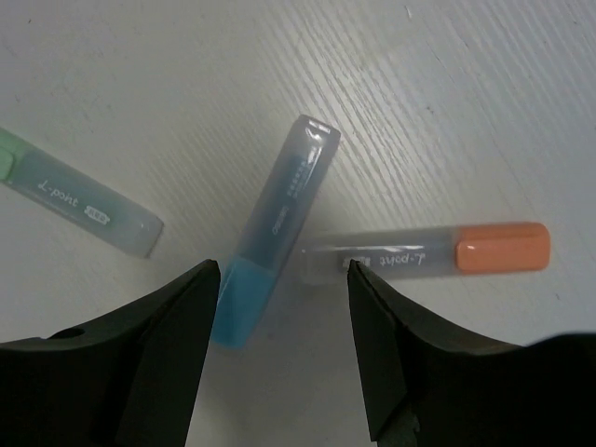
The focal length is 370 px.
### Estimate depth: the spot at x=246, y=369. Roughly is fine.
0.20 m

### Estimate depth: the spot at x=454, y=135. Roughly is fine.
0.18 m

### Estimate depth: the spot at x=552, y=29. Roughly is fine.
0.17 m

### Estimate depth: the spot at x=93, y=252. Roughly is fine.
0.19 m

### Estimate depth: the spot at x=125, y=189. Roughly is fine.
0.19 m

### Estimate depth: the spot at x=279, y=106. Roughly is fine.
0.18 m

